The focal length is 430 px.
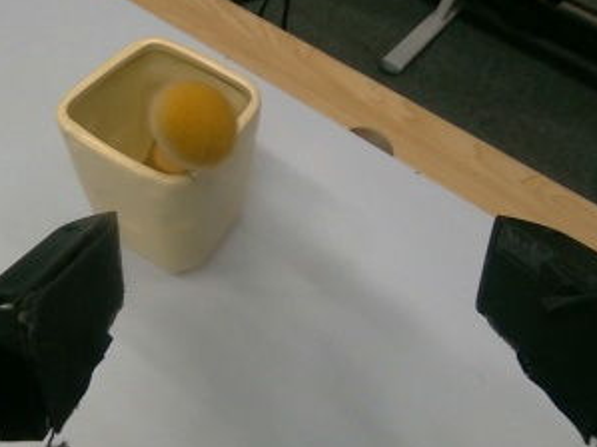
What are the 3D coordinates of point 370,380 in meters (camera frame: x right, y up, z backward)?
(0.044, -0.097, -0.275)

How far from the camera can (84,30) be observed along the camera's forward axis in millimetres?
376

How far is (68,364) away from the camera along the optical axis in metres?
0.069

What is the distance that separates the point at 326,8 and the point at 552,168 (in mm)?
885

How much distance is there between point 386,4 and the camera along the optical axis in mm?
1585

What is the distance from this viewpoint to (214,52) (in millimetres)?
395

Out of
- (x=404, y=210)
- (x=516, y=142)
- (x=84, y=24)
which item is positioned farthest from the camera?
(x=516, y=142)

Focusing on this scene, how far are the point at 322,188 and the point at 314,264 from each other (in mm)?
66

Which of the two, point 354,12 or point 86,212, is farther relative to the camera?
point 354,12

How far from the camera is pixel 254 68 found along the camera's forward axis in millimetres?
423

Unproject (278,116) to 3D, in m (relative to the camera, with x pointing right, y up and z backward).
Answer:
(-0.018, 0.091, -0.370)

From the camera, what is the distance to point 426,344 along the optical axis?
0.969 ft

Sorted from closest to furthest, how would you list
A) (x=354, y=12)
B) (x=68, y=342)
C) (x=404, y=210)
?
(x=68, y=342), (x=404, y=210), (x=354, y=12)

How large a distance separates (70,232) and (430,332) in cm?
26.7

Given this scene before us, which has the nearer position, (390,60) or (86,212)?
(86,212)

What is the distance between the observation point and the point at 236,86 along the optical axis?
9.08 inches

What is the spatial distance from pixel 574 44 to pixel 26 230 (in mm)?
1953

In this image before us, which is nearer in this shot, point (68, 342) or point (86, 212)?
point (68, 342)

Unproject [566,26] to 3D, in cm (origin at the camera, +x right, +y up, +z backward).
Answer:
(99.3, 73.6, -170.4)

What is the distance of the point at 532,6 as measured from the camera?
5.568ft

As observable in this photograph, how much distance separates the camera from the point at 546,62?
1.591 metres

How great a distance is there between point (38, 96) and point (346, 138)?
25.6cm

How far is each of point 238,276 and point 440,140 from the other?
9.74 inches
